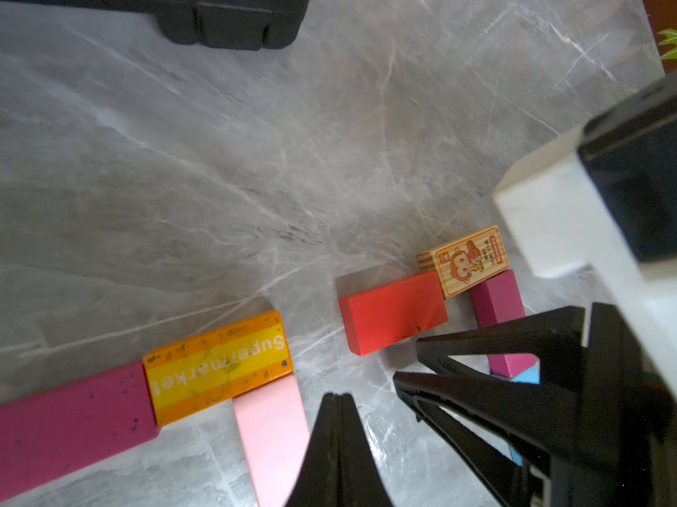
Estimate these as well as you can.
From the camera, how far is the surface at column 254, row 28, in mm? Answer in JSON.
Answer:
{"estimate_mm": 139}
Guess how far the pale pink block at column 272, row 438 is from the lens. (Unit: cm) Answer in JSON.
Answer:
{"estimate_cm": 12.9}
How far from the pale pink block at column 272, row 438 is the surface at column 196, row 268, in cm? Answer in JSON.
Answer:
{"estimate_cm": 8.2}
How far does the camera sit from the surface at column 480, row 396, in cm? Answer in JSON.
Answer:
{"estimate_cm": 11.0}
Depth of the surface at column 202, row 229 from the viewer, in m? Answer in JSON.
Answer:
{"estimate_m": 0.141}
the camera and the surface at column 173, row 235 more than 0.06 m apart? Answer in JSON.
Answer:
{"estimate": true}
